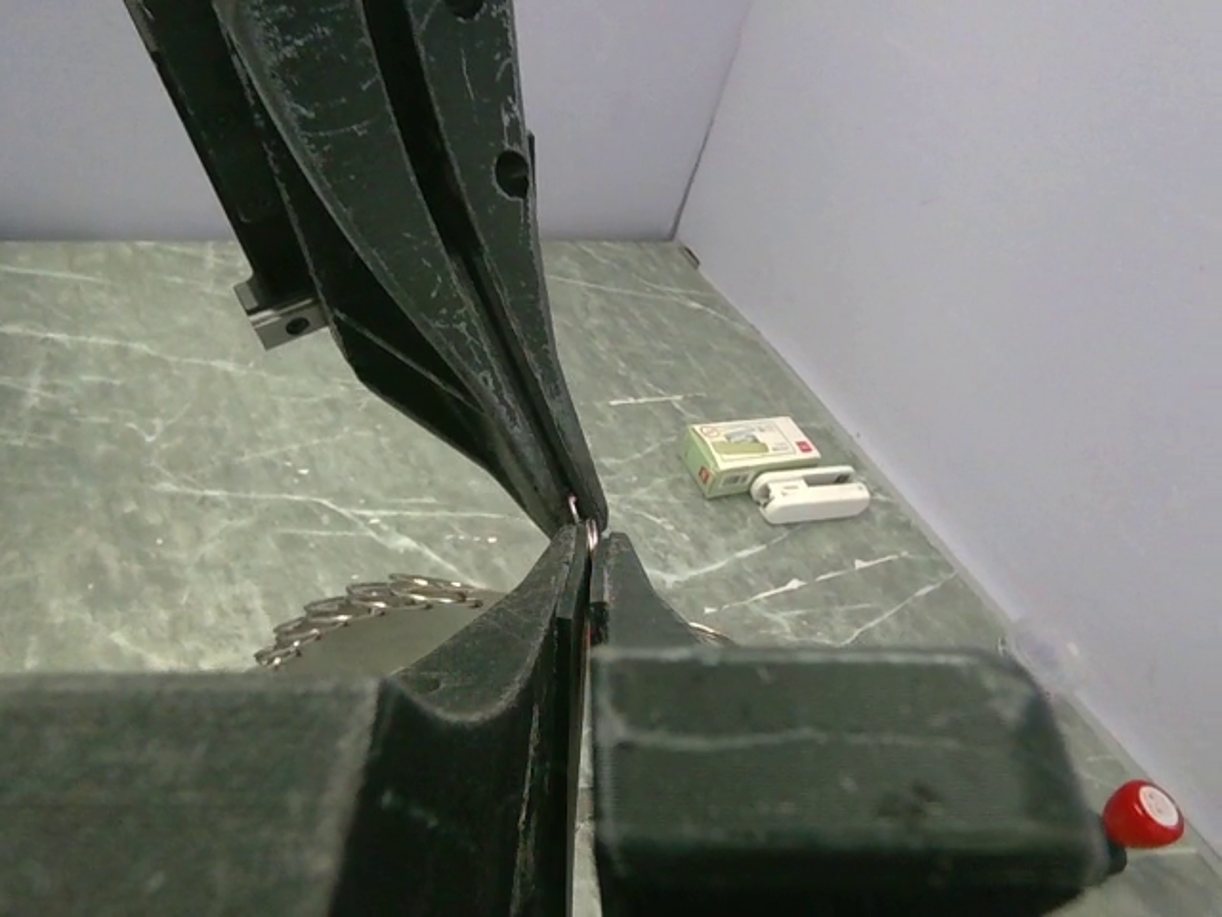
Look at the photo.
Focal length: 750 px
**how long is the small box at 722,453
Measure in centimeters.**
12cm

